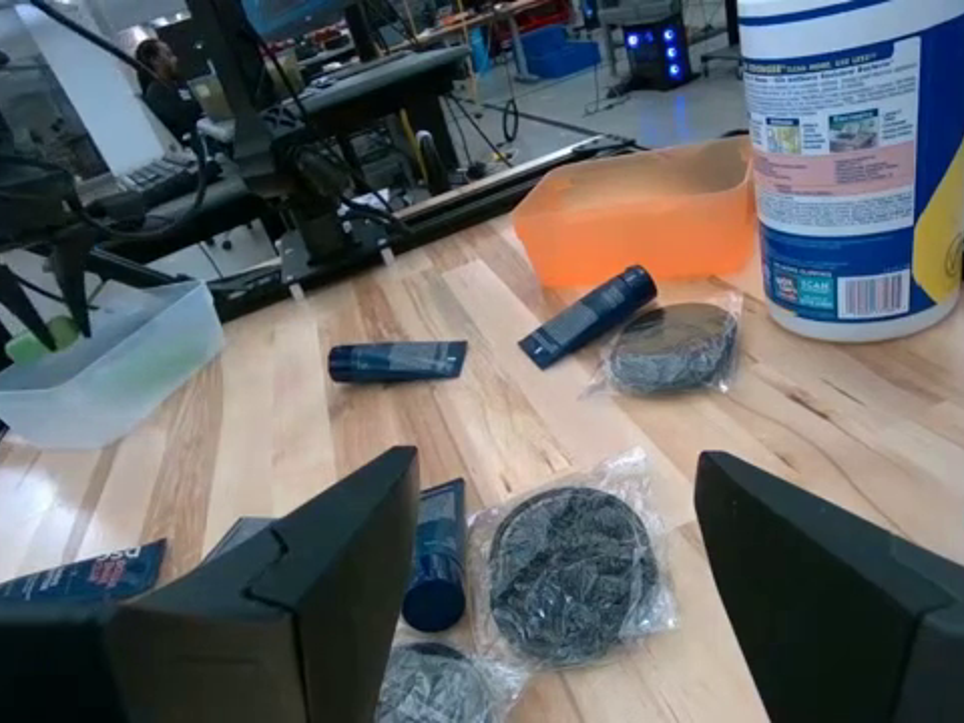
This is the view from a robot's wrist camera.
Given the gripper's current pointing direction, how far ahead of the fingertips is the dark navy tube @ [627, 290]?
0.358 m
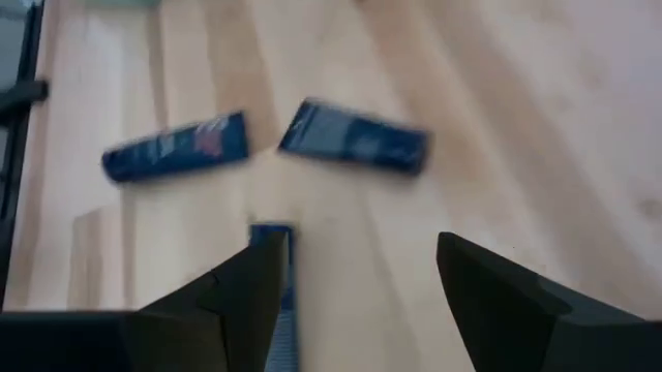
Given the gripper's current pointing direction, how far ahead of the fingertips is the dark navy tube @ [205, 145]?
0.144 m
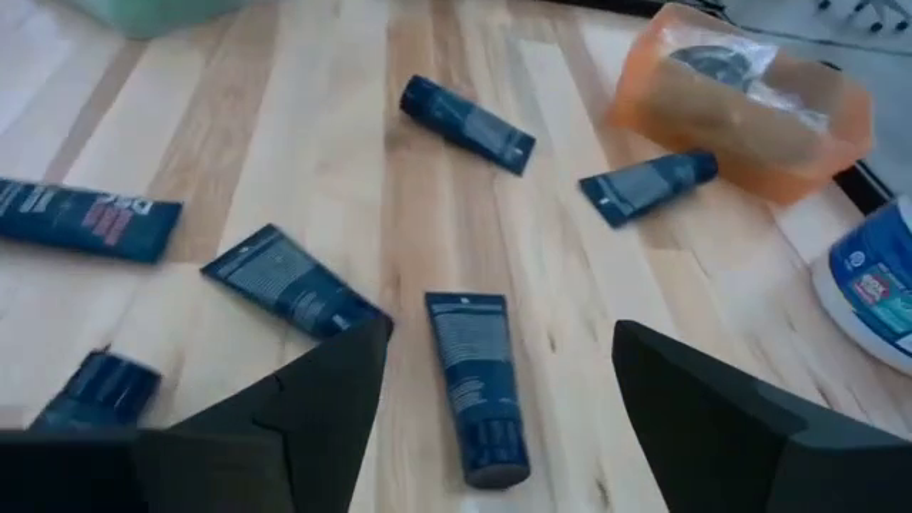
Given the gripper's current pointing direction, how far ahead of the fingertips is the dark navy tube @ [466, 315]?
0.121 m
